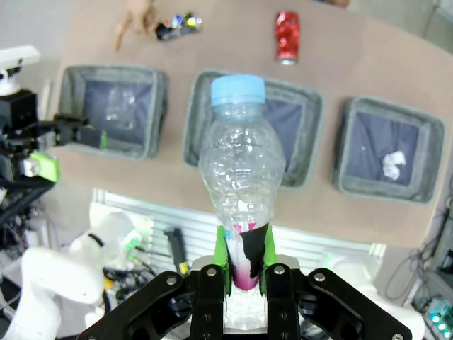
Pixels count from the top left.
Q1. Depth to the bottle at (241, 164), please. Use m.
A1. 0.129 metres

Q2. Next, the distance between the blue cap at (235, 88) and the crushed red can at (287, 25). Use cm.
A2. 50.7 centimetres

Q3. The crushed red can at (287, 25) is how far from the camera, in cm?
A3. 52.0 centimetres

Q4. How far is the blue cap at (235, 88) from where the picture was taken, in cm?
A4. 13.3 centimetres

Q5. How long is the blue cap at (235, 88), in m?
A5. 0.030 metres

